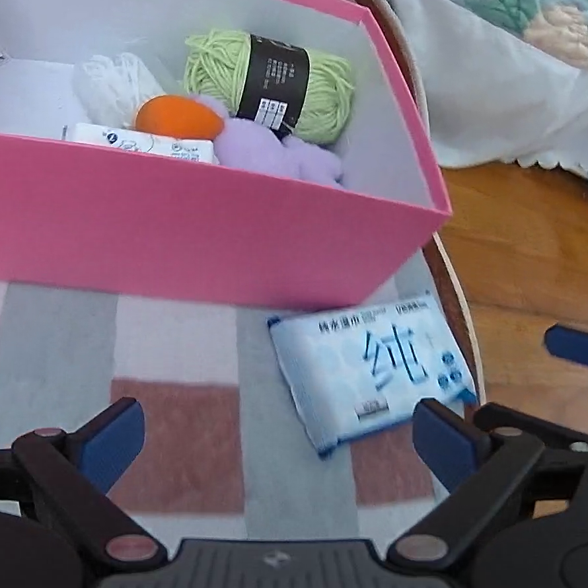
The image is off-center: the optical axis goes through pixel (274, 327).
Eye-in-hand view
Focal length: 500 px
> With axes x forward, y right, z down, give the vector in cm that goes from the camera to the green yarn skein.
(30.4, -0.2, -14.2)
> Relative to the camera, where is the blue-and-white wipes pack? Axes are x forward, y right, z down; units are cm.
(27.7, 5.4, 4.6)
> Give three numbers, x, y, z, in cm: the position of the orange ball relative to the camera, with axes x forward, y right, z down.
(27.4, -5.6, -10.2)
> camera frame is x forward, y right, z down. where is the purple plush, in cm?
(30.4, -0.2, -8.7)
